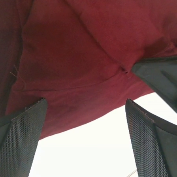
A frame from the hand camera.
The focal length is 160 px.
Along the line the hand is pointing, how far ahead of the fingertips does the maroon hem at (84,46) lie?
0.045 m

Gripper aimed at the maroon hem at (84,46), within 0.04 m? Write 1 for yes and 0 for no.
1

